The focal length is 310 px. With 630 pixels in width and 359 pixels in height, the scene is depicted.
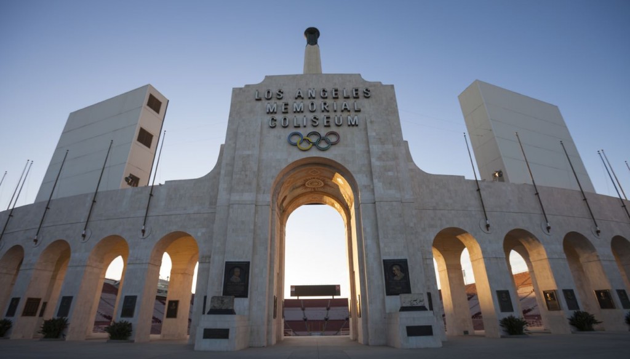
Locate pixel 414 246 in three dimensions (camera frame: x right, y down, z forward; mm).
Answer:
(6755, 4580, 21281)

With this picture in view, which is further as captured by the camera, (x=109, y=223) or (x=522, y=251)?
(x=522, y=251)

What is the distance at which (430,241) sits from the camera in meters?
23.1

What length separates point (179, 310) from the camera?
28391 mm

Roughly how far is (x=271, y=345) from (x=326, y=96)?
758 inches

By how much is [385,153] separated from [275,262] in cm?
1173

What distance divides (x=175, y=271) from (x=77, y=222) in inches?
353

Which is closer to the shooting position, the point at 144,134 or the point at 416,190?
the point at 416,190

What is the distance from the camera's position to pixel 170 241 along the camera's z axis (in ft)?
80.9

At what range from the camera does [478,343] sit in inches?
674

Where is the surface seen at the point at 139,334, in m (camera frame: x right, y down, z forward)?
(-11.89, 10.51, 21.27)

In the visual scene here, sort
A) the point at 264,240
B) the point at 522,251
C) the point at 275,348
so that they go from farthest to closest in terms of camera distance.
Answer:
the point at 522,251, the point at 264,240, the point at 275,348

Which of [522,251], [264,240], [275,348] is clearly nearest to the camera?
[275,348]

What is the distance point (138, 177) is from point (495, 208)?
33.3 meters

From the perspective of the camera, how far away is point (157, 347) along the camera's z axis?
17312mm

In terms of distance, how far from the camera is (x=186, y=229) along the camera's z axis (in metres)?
23.6

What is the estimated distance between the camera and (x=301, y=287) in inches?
2430

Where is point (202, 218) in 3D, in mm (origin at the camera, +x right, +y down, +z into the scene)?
(-8554, 2960, 23719)

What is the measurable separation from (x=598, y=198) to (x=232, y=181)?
31646 millimetres

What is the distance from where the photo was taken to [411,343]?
16.0 meters

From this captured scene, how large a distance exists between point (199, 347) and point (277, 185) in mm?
11941

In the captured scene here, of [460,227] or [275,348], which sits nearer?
[275,348]

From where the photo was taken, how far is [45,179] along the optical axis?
34344 mm
